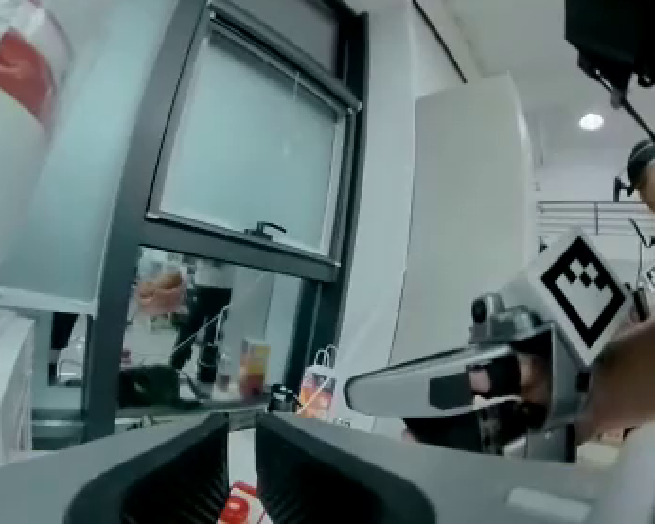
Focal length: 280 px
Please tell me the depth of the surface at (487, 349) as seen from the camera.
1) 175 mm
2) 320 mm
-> 1
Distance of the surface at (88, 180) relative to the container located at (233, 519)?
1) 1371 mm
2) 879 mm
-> 2
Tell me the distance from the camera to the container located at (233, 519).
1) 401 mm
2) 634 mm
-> 1
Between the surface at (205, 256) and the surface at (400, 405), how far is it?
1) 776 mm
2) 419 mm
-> 1
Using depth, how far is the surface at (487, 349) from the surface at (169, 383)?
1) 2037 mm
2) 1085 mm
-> 2
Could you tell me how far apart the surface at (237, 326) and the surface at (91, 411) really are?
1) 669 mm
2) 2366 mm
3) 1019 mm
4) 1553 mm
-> 1
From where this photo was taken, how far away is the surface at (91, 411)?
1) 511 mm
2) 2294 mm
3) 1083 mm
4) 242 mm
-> 1
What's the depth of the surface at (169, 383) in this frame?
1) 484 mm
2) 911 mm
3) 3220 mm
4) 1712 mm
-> 2
